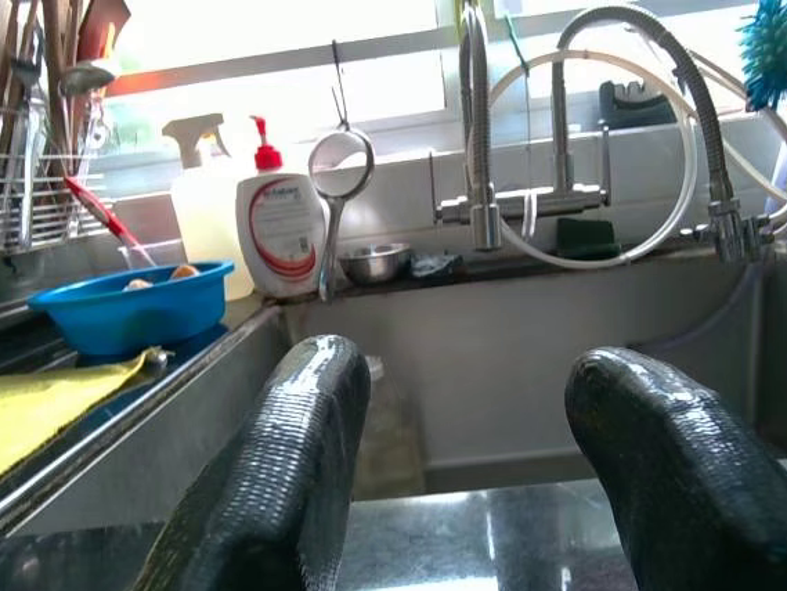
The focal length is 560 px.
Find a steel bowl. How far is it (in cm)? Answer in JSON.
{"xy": [378, 263], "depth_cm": 58.5}
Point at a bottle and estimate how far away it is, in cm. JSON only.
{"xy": [202, 193], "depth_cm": 60.0}
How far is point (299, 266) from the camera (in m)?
0.59
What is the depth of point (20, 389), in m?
0.39
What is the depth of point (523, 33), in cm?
55.4
